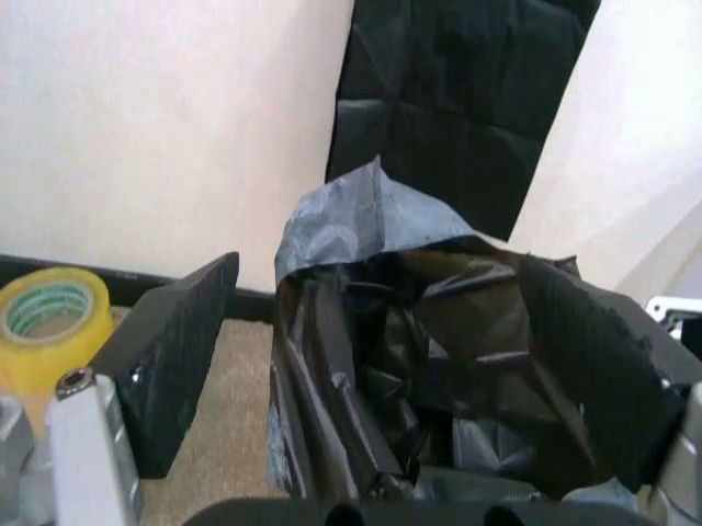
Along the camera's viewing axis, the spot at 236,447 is 48.0 centimetres out.
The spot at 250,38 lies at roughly 43.6 centimetres from the camera.
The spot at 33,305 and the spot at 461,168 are 57.7 centimetres apart.
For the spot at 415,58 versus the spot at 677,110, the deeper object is the spot at 677,110.
